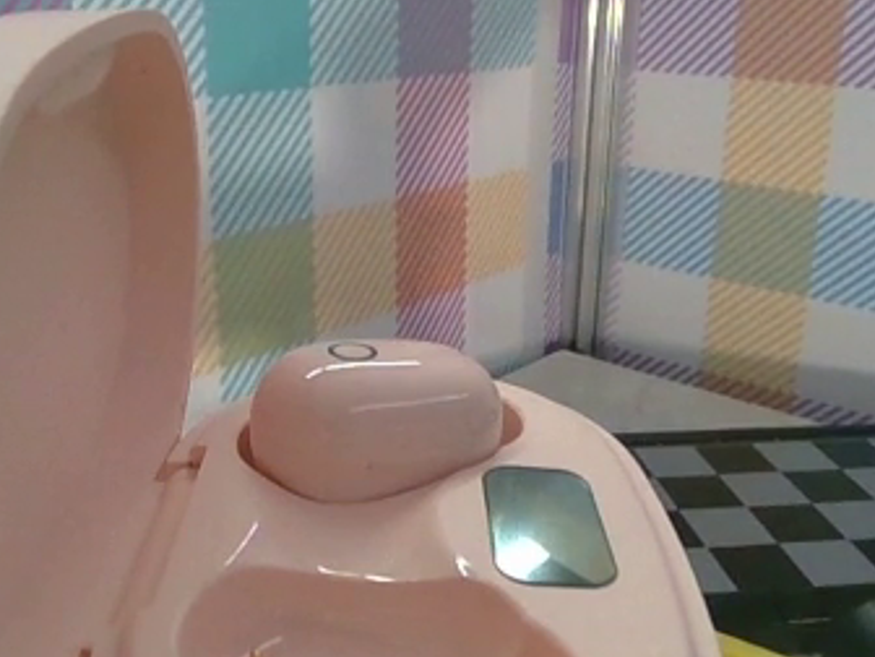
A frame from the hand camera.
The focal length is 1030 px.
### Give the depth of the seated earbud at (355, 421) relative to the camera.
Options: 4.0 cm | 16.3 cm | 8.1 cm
8.1 cm

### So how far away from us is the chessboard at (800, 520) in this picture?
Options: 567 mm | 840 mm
567 mm

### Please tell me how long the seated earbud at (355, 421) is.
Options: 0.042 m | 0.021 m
0.021 m

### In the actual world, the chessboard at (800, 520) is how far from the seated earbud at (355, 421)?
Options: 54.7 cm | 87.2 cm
54.7 cm

